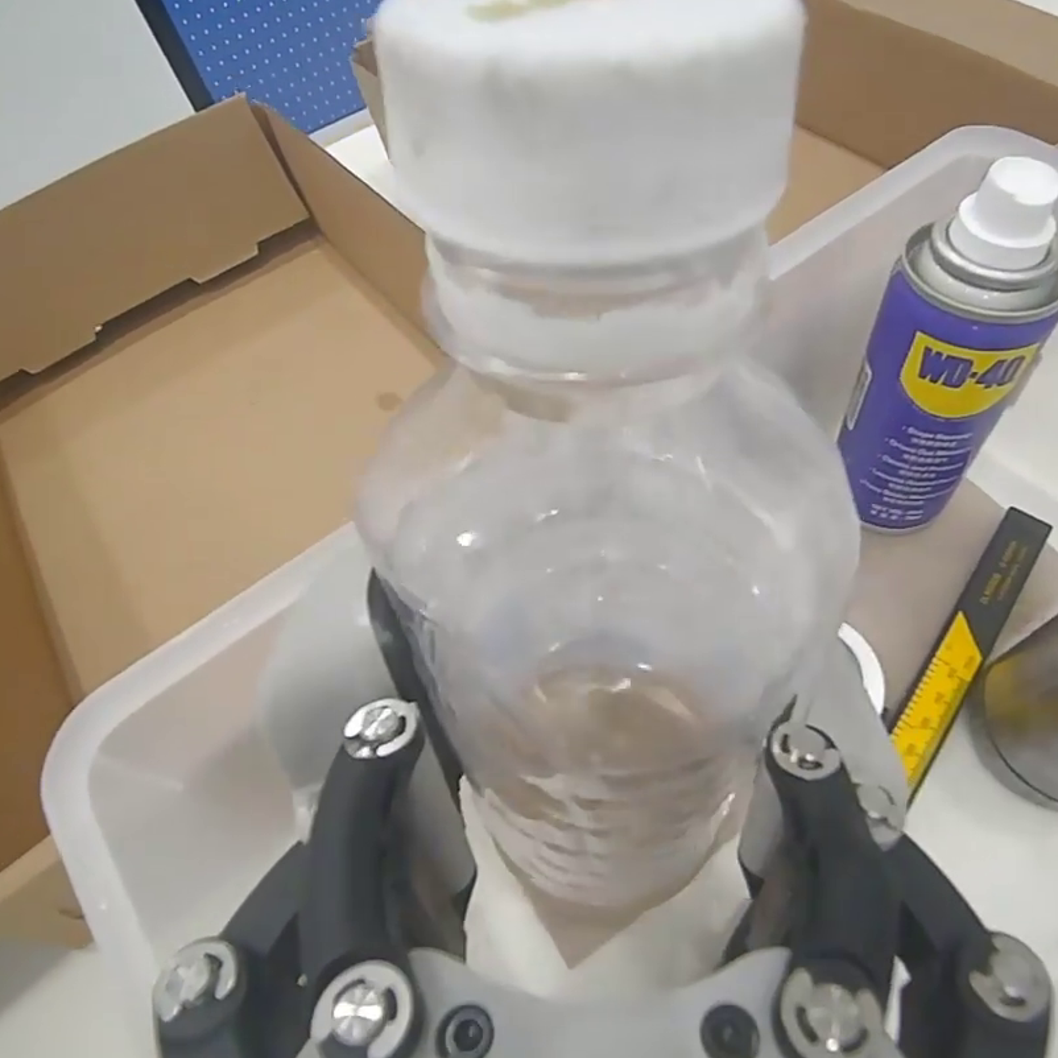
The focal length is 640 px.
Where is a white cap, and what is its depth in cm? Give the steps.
Position in the image: (1005, 226)
Endpoints: (985, 265), (1037, 160)
Apparent span = √((1037 - 985)² + (265 - 160)²) = 117 px
True span ≈ 2.6 cm
Distance = focal length × true span / apparent span = 640 × 2.6 / 117 = 14.2 cm
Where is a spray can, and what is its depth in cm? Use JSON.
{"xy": [975, 293], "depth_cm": 15.0}
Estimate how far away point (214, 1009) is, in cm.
6.6
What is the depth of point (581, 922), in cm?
17.9
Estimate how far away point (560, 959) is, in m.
0.17
